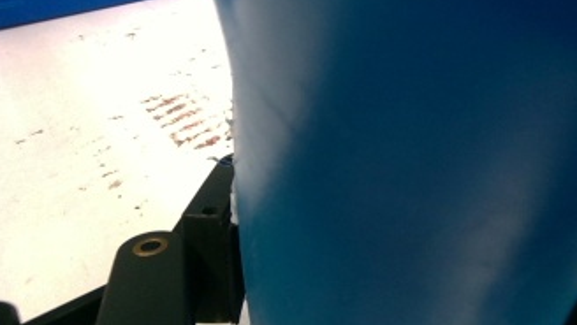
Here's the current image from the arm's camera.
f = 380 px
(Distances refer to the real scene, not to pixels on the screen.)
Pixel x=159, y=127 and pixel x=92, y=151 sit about 39 mm from each other.
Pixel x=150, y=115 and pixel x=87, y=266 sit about 113 mm from each other.
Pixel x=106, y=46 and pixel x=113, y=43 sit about 7 mm from each other.
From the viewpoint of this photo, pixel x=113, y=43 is 334 mm away.
